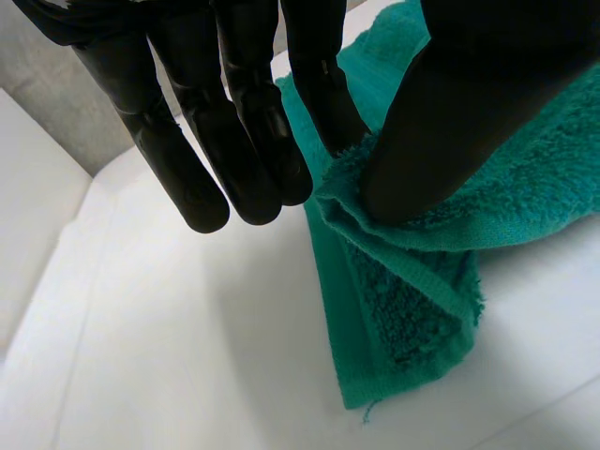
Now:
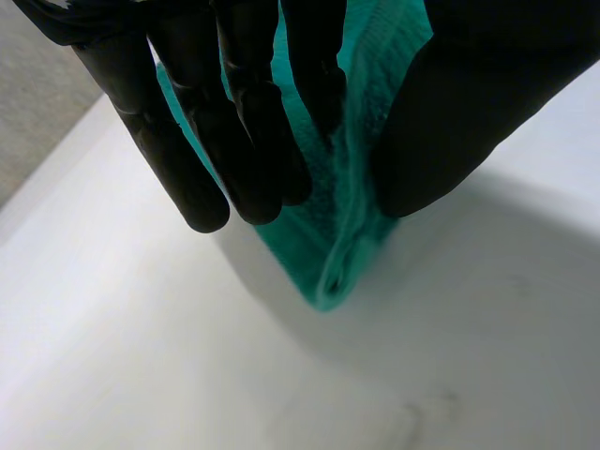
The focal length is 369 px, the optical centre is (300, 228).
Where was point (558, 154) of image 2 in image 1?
out of view
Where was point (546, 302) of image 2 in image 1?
out of view
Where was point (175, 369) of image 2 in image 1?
[314, 372]
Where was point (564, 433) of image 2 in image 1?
out of view
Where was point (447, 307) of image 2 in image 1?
out of view
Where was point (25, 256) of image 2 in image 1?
[141, 207]
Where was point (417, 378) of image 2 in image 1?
out of view
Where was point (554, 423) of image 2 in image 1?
out of view
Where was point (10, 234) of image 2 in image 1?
[125, 182]
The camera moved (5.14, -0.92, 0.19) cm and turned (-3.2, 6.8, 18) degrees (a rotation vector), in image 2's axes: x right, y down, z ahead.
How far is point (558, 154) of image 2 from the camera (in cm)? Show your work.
Match in image 1: out of view, so can't triangulate
Depth ~ 11.8 cm
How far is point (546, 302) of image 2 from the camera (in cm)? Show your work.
Match in image 1: out of view, so can't triangulate
Depth ~ 9.9 cm
